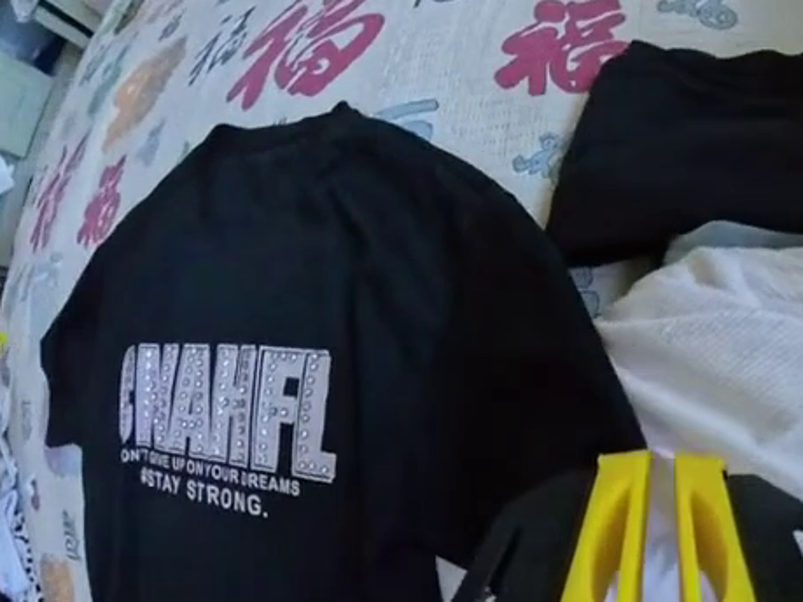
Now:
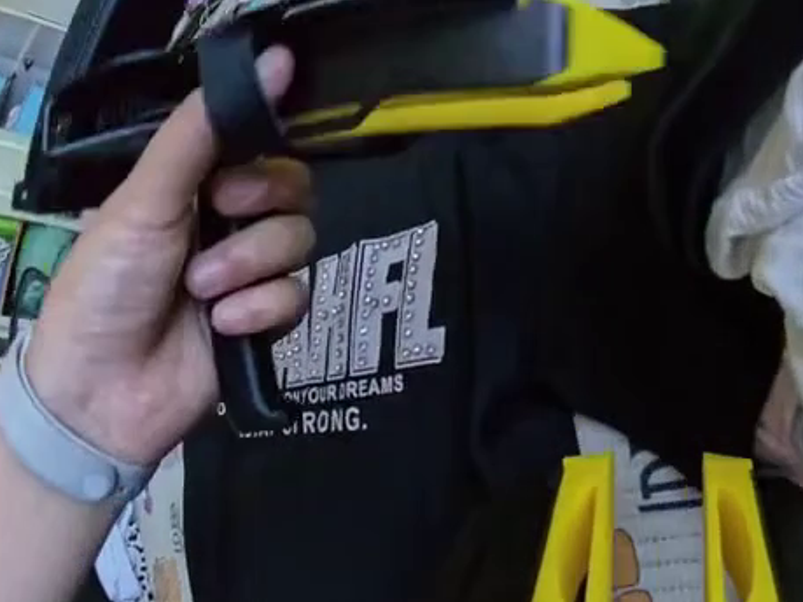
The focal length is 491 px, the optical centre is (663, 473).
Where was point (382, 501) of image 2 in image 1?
[281, 577]
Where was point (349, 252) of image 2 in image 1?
[249, 349]
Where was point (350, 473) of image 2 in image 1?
[253, 549]
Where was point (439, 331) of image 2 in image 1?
[332, 457]
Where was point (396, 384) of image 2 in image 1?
[293, 488]
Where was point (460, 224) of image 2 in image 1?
[350, 367]
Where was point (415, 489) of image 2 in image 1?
[310, 575]
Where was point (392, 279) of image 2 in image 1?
[289, 393]
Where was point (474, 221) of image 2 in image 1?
[362, 369]
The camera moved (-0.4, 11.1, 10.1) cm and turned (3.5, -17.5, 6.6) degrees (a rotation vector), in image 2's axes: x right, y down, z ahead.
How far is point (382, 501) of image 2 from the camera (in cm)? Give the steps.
Same point in image 1: (281, 577)
Lens distortion: too large to triangulate
Depth by eye ≈ 27.3 cm
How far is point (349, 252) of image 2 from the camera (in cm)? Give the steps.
Same point in image 1: (249, 349)
Lens distortion: too large to triangulate
Depth by eye ≈ 28.5 cm
